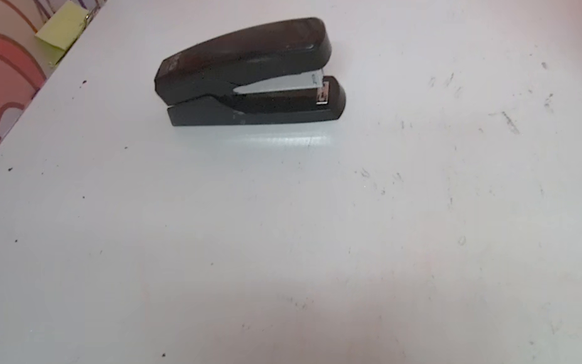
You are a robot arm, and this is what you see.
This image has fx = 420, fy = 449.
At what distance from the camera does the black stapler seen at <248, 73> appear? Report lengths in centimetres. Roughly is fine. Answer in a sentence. From the lens, the black stapler seen at <248, 73> is about 23 centimeters away.
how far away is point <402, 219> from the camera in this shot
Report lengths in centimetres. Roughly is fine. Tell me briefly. Point <402, 219> lies at roughly 20 centimeters from the camera.
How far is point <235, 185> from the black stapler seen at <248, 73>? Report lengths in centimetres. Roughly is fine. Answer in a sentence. distance from point <235, 185> to the black stapler seen at <248, 73> is roughly 6 centimeters
